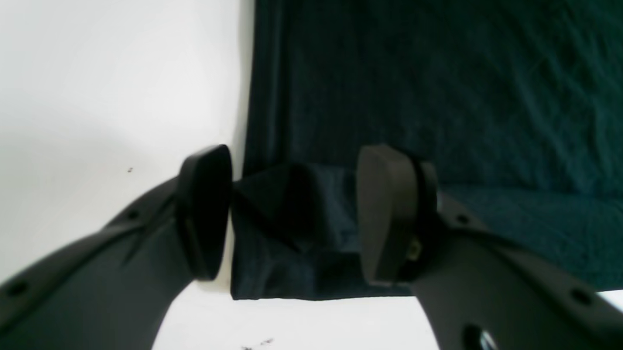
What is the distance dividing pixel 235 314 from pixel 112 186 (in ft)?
0.323

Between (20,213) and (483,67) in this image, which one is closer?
(20,213)

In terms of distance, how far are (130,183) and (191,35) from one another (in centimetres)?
9.3

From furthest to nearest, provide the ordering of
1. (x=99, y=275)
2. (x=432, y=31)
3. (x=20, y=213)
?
(x=432, y=31)
(x=20, y=213)
(x=99, y=275)

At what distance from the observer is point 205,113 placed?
0.186 meters

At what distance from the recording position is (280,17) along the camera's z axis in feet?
0.665

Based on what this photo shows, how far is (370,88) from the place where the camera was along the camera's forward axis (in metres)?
0.214

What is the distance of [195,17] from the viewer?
0.190m

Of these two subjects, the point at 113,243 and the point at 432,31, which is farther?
the point at 432,31

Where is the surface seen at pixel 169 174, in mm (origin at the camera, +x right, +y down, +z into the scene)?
(-81, 0, 177)

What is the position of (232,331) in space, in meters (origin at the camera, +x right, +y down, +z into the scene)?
(-0.045, 0.090, 0.176)

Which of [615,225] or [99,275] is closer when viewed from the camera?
[99,275]

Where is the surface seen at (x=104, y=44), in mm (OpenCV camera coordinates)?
(-116, -73, 177)

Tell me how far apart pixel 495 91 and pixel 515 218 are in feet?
0.304

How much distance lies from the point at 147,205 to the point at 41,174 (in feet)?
0.407

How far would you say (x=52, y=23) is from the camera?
171mm

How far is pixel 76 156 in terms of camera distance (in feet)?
0.547

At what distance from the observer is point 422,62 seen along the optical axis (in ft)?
0.741

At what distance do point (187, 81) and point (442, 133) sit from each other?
0.555 feet

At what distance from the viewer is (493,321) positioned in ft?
0.222

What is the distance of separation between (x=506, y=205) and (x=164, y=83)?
0.785ft

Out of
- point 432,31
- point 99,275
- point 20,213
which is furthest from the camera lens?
point 432,31

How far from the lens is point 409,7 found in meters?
0.228
